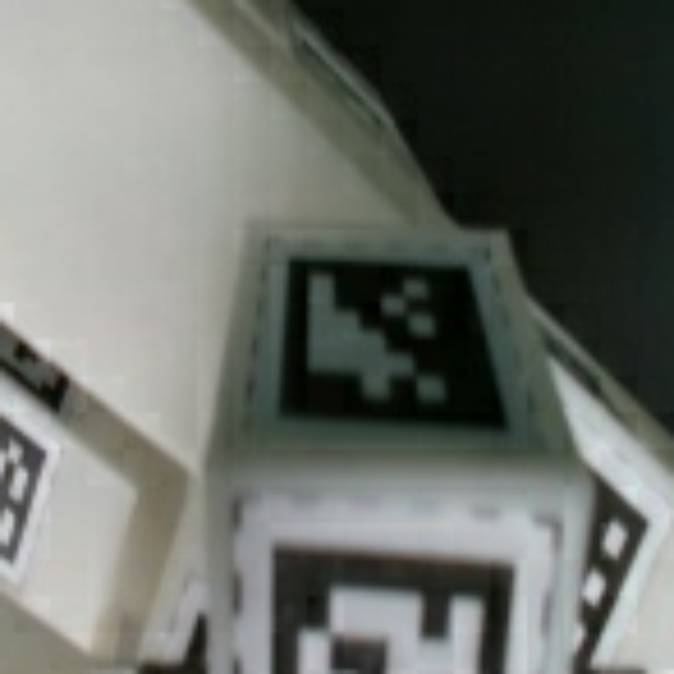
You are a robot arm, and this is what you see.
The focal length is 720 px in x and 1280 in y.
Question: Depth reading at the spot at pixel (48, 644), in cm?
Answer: 13 cm

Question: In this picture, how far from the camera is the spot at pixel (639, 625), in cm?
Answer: 12 cm

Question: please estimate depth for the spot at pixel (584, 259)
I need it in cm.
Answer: 20 cm

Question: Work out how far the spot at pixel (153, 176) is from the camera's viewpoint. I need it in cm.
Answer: 10 cm

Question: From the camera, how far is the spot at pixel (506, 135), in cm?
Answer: 19 cm

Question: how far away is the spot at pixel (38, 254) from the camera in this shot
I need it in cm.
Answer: 10 cm

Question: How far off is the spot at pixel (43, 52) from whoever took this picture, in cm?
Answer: 9 cm

